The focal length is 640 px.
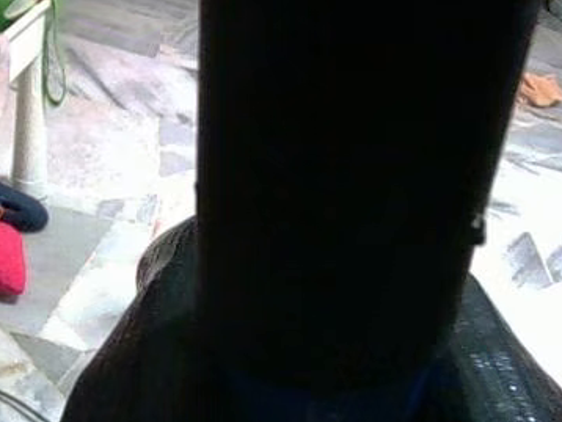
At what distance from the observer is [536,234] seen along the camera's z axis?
60.51 inches

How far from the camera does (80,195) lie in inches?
49.77

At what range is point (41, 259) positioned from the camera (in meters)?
1.109

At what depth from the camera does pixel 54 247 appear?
3.737ft

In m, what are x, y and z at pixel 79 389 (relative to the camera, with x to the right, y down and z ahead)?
(-0.020, 0.018, 0.061)

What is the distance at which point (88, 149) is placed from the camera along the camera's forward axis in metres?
1.382

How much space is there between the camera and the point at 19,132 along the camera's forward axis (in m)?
1.127

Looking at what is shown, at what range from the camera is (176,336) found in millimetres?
62

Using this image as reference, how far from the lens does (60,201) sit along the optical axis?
1.237m

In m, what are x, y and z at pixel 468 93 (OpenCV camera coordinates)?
(0.017, -0.011, 0.060)

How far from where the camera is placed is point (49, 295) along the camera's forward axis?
41.53 inches

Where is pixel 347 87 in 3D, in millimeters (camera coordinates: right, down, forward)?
(6, -11, 58)
